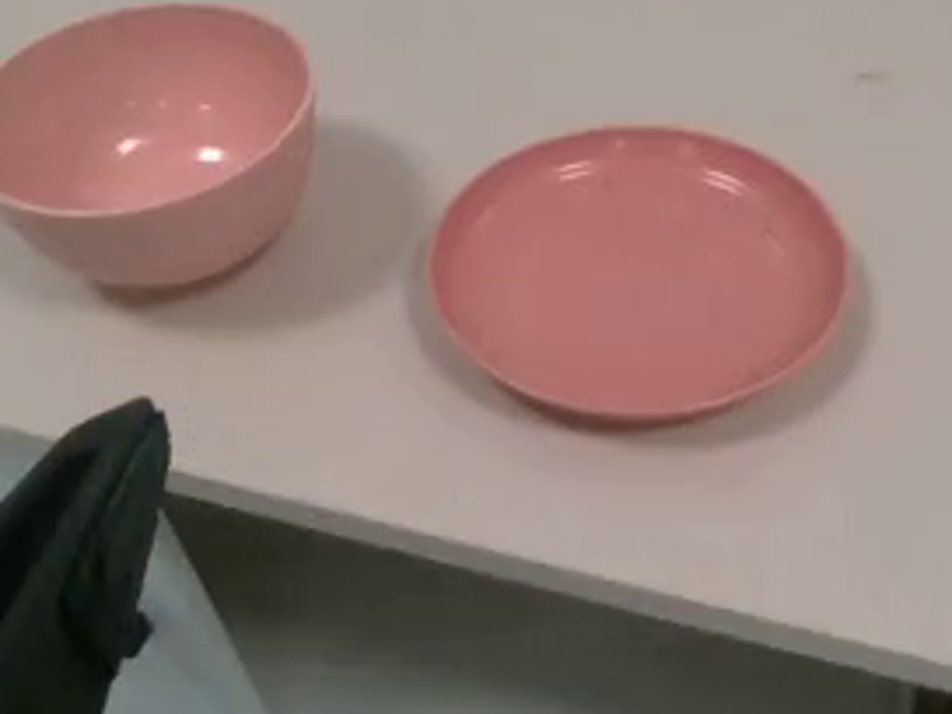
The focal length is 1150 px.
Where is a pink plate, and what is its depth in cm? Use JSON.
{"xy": [642, 267], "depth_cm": 48.4}
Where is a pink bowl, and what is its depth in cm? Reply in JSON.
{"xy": [138, 141], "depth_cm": 52.2}
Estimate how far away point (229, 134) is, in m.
0.51
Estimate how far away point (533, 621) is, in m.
0.78
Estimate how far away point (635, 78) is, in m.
0.57
